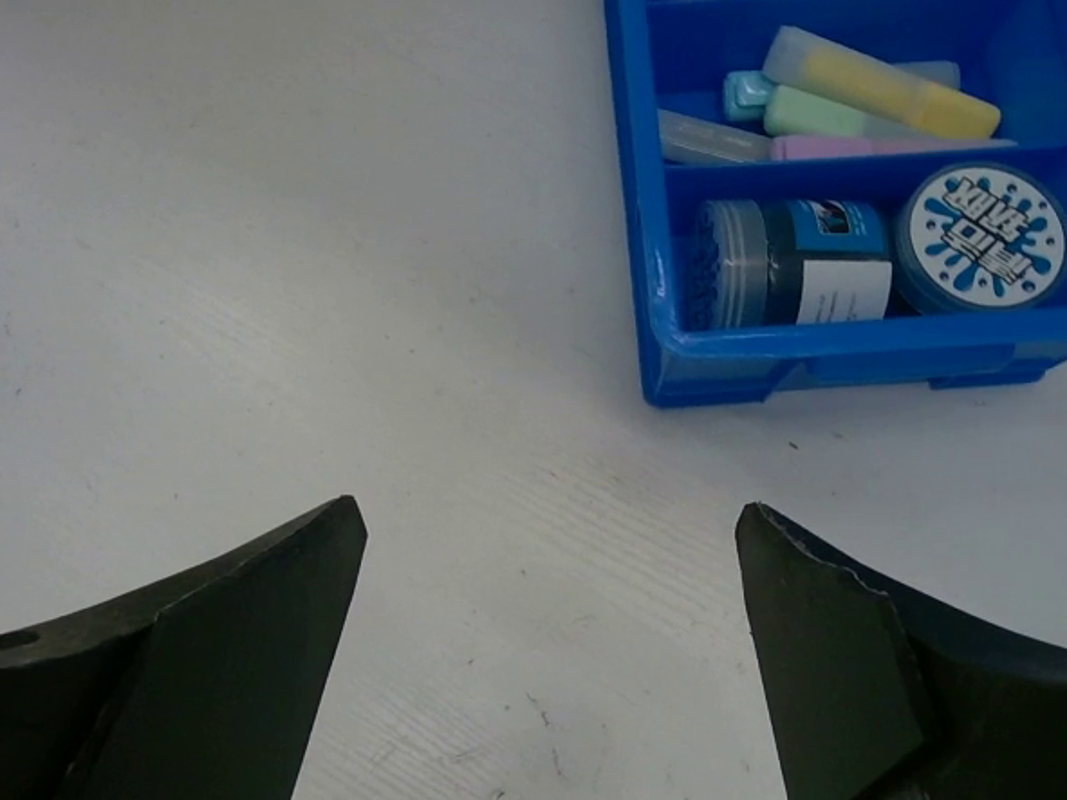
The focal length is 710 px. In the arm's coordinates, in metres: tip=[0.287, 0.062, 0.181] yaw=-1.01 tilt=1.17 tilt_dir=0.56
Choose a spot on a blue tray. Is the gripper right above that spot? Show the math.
Blue tray: pixel (1044, 56)
Spot straight below the gripper: (562, 582)
Offset right in the picture: about 0.208 m
Offset up in the picture: about 0.222 m
Picture right, in the arm's axes = (cos(yaw), sin(yaw)) = (cos(-1.01), sin(-1.01)) = (0.532, -0.847)
Picture up, in the arm's axes = (-sin(yaw), cos(yaw)) = (0.847, 0.532)
Move = offset right * picture right + offset up * picture up = 0.208 * (0.532, -0.847) + 0.222 * (0.847, 0.532) = (0.299, -0.058) m
New position = tip + move = (0.287, 0.062) + (0.299, -0.058) = (0.586, 0.004) m
Length of the move = sqrt(0.299^2 + (-0.058)^2) = 0.305 m
Lined up (within 0.02 m)? 0.305 >= 0.02, so no
